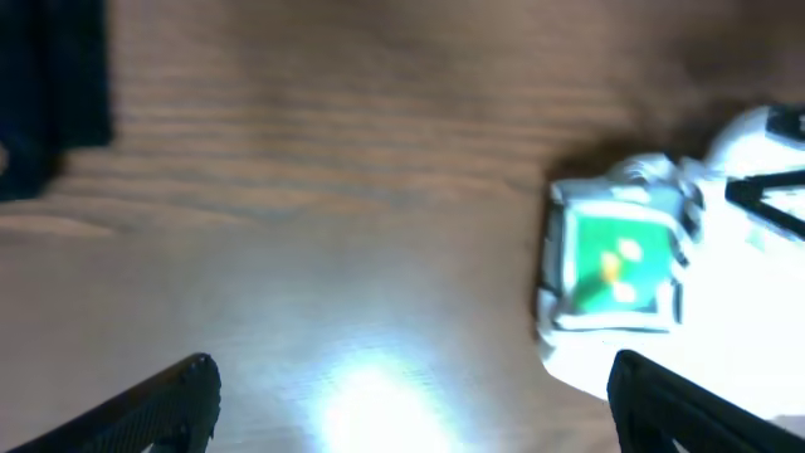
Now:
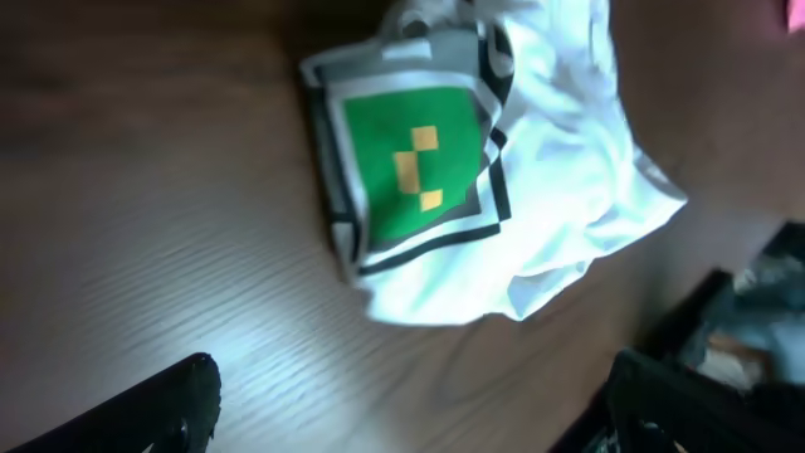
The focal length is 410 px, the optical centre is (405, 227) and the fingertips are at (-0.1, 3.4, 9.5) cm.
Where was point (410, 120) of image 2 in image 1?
[622, 237]
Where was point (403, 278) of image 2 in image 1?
[585, 344]
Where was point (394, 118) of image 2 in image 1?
[610, 234]
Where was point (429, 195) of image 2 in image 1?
[623, 289]
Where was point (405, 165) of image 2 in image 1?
[610, 265]
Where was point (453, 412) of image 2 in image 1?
out of view
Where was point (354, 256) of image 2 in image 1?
[553, 314]
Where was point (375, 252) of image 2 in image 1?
[572, 315]
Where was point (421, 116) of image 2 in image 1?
[631, 236]
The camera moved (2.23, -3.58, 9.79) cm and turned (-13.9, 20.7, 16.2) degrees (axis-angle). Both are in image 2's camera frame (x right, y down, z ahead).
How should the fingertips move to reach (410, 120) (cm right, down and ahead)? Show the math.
Match in image 1: (622, 237)
Lens distortion: small
With the camera's turn undone = (622, 237) rotated by (13.9, -20.7, -16.2) degrees = (444, 104)
Parallax in x = 444 - 410 = 34 px
Pixels from centre = 444 - 405 = 39 px
Depth = (focal length · move right - pixels from centre · move ahead) / parallax = (410 · 2.23 - 39 · 9.79) / 34 = (914.3 - 381.81) / 34 = 532.49 / 34 = 15.7 cm
Right of the camera = (x - centre x) · depth / focal length = (410 - 405) · 15.7 / 410 = 0.2 cm
Down from the camera = (y - centre y) · depth / focal length = (120 - 227) · 15.7 / 410 = -4.1 cm
From the fingertips = (right, down, depth) - fingertips = (0.2, -4.1, 15.7) - (-0.1, 3.4, 9.5) = (0.3, -7.5, 6.2) cm
If I closed now, would that point be between the fingertips? no
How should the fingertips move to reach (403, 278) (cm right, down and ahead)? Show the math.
Match in image 1: (585, 344)
Lens distortion: small
With the camera's turn undone = (585, 344) rotated by (13.9, -20.7, -16.2) degrees = (434, 208)
Parallax in y = 208 - 278 = -70 px
Pixels from centre = 208 - 227 = -19 px
Depth = (focal length · move down - pixels from centre · move ahead) / parallax = (410 · (-3.58) - (-19) · 9.79) / (-70) = (-1467.8 - (-186.01)) / (-70) = -1281.79 / (-70) = 18.3 cm
Right of the camera = (x - centre x) · depth / focal length = (403 - 405) · 18.3 / 410 = -0.1 cm
Down from the camera = (y - centre y) · depth / focal length = (278 - 227) · 18.3 / 410 = 2.3 cm
From the fingertips = (right, down, depth) - fingertips = (-0.1, 2.3, 18.3) - (-0.1, 3.4, 9.5) = (0.0, -1.1, 8.8) cm
If I closed now, would that point be between the fingertips? no
